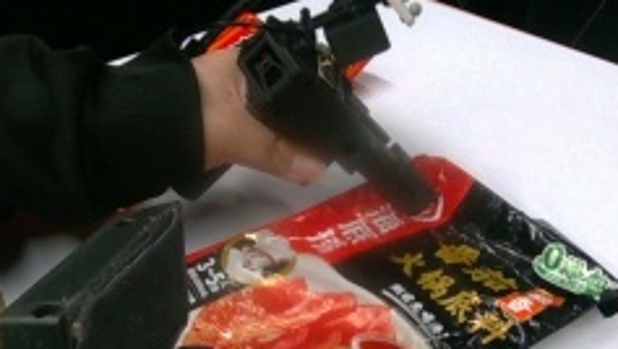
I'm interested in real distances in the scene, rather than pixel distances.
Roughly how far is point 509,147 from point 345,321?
0.687ft

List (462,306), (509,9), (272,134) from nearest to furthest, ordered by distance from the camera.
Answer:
(462,306), (272,134), (509,9)

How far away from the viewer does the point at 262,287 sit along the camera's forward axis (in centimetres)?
29.0

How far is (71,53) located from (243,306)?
156 millimetres

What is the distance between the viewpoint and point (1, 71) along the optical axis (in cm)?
28.9

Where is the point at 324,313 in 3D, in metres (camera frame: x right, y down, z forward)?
(0.008, 0.068, 0.272)

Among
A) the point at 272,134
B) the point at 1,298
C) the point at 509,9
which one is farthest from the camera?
the point at 509,9

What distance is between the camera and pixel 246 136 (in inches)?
11.76

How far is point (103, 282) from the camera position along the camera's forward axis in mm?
70

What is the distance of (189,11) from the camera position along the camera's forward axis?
130.6cm

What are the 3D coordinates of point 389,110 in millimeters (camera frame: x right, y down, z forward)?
(67, -52, 466)

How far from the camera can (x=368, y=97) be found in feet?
1.593

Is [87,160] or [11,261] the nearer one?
[87,160]

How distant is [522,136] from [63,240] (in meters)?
0.328

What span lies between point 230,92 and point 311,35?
5.1 cm

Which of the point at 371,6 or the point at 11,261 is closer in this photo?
the point at 371,6

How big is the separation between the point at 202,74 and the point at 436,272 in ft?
0.524

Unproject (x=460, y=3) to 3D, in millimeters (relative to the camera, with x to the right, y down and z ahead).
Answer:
(439, -492, 1640)

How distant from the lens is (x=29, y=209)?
30.3cm

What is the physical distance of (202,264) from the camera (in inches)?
12.24

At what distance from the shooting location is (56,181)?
0.291m

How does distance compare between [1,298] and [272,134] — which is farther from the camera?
[1,298]

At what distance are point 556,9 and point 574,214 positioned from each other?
133.7cm
